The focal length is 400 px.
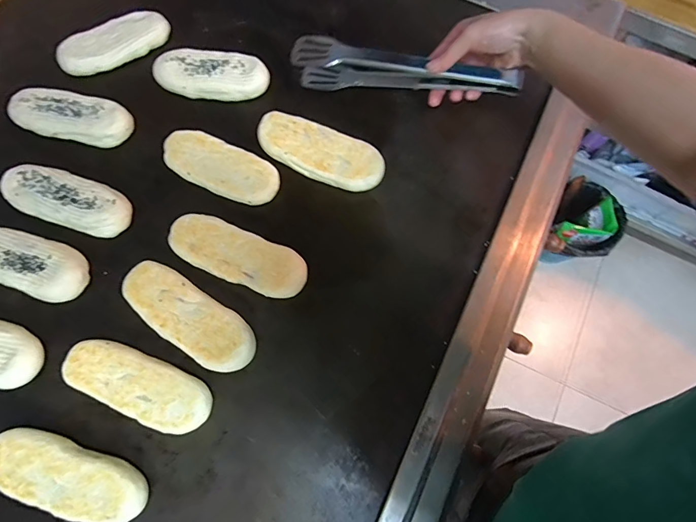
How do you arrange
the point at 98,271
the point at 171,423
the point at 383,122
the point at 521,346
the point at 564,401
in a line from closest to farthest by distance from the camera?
the point at 171,423
the point at 98,271
the point at 383,122
the point at 521,346
the point at 564,401

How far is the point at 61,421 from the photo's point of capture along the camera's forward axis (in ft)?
1.381

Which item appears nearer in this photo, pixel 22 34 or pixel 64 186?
pixel 64 186

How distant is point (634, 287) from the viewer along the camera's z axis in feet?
4.975

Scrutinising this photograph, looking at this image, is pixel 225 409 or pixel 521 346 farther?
pixel 521 346

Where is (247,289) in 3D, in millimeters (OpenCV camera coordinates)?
(-114, 32, 458)

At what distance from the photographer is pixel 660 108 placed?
0.350m

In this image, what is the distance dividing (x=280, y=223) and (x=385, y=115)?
20.6 centimetres

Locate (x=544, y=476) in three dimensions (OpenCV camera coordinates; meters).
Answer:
(0.166, 0.182, 0.340)

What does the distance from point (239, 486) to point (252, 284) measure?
20.6 cm

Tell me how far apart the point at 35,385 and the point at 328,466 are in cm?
32.0

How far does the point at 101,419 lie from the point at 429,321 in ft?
1.210

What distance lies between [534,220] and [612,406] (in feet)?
3.950

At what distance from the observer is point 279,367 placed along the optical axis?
0.438 meters

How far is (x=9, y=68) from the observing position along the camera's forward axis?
0.564 metres

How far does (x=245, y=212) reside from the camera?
491 mm

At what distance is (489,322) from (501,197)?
6.34 inches

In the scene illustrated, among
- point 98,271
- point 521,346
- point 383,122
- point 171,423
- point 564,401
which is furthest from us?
point 564,401

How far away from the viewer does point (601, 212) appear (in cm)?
127.9

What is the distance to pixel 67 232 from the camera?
1.553 feet

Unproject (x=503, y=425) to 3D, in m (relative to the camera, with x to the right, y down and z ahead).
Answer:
(0.254, 0.269, 0.657)

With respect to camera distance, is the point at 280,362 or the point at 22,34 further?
the point at 22,34

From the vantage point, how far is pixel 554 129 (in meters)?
0.529
